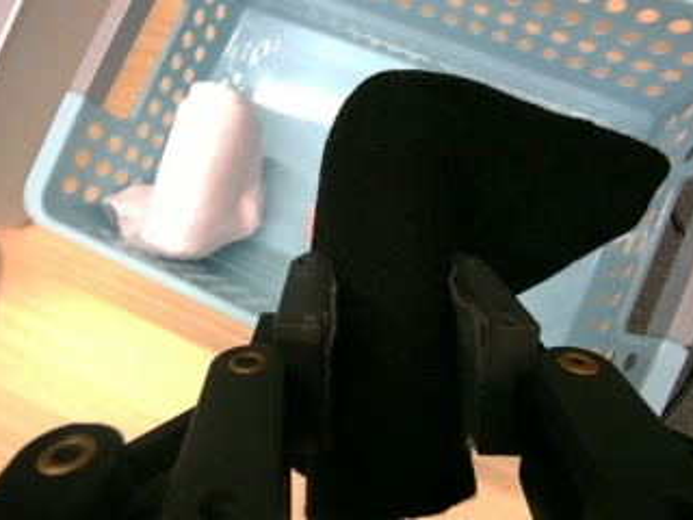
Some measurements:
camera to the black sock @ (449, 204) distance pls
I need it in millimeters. 117 millimeters
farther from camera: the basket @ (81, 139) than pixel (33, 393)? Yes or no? no
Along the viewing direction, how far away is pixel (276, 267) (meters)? 0.290 meters
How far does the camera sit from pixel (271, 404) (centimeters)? 6.2 centimeters
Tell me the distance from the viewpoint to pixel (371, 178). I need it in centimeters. 11.4 centimeters
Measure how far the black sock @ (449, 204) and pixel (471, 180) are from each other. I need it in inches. 0.9 inches
